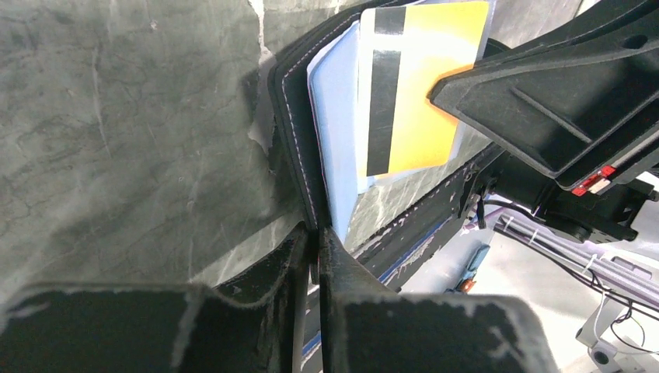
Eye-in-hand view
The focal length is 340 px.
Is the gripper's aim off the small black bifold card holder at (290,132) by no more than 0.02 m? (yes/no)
no
